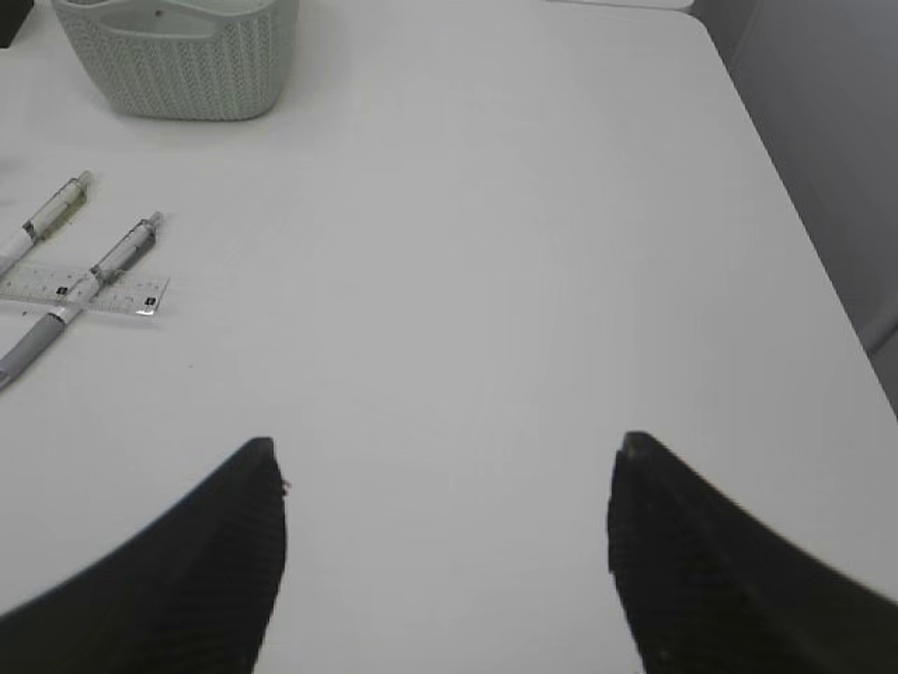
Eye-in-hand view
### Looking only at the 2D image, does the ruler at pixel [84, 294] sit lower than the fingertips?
no

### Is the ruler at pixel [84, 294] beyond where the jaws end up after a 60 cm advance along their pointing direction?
no

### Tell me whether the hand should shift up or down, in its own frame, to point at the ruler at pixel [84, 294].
down

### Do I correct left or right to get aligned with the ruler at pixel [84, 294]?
left

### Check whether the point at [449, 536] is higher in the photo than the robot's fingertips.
no

